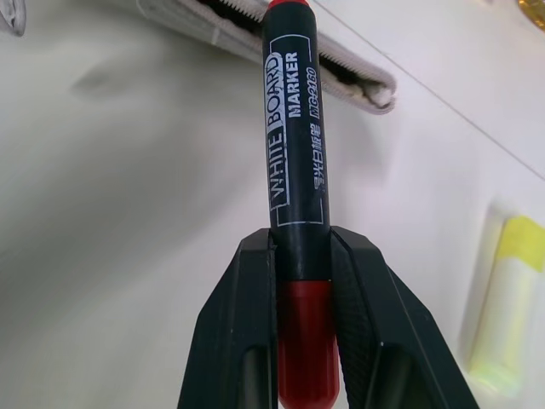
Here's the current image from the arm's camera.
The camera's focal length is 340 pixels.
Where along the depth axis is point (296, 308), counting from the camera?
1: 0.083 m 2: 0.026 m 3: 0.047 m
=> 1
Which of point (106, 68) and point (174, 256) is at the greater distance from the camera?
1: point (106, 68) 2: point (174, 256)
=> 1
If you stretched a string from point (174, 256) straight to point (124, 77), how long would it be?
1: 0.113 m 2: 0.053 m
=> 1
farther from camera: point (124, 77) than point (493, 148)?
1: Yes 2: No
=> 2
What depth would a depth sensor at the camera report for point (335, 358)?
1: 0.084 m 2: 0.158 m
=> 1
